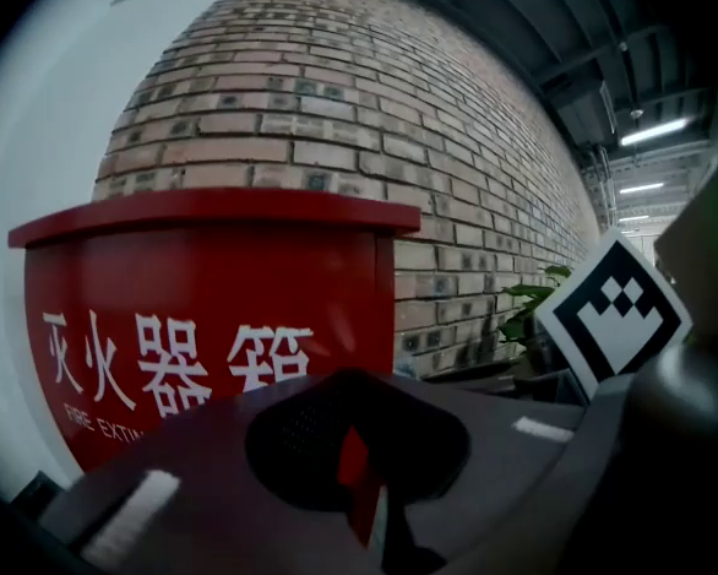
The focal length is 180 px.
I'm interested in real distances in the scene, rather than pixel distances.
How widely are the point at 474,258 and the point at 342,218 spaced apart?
1.506ft

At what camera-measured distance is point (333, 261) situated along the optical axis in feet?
0.34

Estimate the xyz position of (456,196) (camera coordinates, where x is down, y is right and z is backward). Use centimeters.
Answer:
(-22.2, 24.4, -40.1)

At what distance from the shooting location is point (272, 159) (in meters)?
0.25

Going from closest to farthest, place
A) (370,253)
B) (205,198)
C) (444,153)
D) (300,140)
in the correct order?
(205,198)
(370,253)
(300,140)
(444,153)

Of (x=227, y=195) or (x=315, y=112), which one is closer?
(x=227, y=195)

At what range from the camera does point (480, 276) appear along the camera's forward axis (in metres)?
0.45

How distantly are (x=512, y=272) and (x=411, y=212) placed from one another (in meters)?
0.63

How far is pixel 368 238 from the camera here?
111 millimetres

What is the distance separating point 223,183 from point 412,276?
1.240ft

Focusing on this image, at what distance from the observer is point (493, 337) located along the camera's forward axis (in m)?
0.49

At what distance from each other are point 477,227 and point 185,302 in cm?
56.7

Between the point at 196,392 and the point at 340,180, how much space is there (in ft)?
1.11

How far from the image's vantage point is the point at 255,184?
247 mm

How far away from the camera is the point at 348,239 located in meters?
0.11

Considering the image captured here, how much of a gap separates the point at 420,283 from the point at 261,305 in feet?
1.09

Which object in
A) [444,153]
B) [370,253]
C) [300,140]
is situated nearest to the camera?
[370,253]

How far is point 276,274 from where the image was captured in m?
0.09

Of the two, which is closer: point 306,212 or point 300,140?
point 306,212

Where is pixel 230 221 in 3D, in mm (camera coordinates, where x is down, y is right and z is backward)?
(-33, -64, -77)

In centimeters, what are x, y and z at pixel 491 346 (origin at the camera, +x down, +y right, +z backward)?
(18.1, 40.3, -48.8)

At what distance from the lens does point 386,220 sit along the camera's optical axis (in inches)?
4.02
